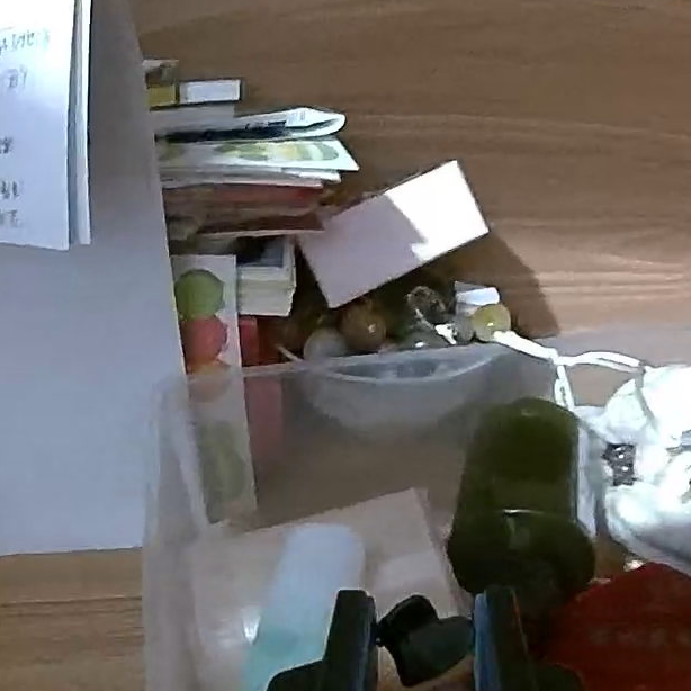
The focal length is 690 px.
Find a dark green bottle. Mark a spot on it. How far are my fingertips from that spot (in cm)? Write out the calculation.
Where the fingertips would meet: at (429, 618), depth ≈ 13.1 cm
Dark green bottle: at (514, 534), depth ≈ 17.6 cm
Ahead = object depth - fingertip depth = 17.6 - 13.1 = 4.5 cm
Right of the fingertips ≈ 2.2 cm
Down from the fingertips ≈ -1.0 cm
Total distance = sqrt(ahead^2 + right^2 + down^2) = sqrt(4.5^2 + 2.2^2 + (-1.0)^2) = 5.1 cm
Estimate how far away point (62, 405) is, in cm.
21.4
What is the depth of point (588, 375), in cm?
25.3
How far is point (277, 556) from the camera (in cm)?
16.8
